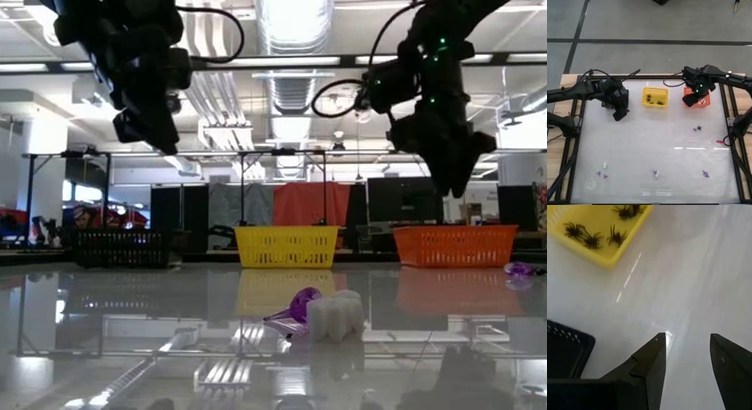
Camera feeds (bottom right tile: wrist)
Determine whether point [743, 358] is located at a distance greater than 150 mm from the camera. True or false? false
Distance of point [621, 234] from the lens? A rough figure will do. 27 cm
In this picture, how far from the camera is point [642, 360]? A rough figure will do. 7 cm
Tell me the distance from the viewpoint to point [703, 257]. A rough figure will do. 29 cm
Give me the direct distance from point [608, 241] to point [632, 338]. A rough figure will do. 14 cm
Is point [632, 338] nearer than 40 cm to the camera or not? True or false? true
